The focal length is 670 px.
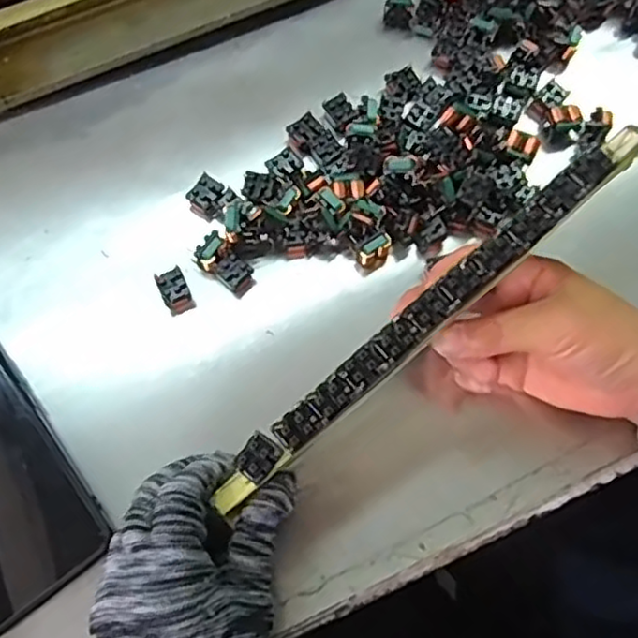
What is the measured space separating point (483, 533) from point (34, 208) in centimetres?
31.5

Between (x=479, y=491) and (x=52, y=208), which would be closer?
(x=479, y=491)

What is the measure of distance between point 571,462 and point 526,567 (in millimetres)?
65

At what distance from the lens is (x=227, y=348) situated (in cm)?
37.4

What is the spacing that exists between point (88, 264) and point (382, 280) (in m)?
0.173

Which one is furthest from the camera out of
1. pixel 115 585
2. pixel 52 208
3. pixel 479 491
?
pixel 52 208

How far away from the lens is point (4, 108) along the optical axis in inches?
16.34

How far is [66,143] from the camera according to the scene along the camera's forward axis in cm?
41.4

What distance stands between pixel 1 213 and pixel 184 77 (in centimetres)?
14.2

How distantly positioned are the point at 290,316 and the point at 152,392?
8.6 centimetres

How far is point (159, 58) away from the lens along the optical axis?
0.432m

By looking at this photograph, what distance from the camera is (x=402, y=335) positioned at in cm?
30.2

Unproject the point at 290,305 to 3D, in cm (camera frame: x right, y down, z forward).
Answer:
(-1.6, -0.8, 38.3)

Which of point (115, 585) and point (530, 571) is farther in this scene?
point (530, 571)

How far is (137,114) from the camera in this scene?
420 mm

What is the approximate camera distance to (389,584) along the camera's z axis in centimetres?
33.8

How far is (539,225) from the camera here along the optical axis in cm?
30.3

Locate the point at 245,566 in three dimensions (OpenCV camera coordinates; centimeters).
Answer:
(-3.3, 11.0, 30.1)

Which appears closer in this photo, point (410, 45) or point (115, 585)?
point (115, 585)

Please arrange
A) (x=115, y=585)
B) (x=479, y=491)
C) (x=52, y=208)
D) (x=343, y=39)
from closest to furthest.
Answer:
(x=115, y=585), (x=479, y=491), (x=52, y=208), (x=343, y=39)

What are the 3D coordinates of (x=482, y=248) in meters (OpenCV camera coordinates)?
(0.074, -0.032, 0.305)

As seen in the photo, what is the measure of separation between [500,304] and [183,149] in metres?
0.214

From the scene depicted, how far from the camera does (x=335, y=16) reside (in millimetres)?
452
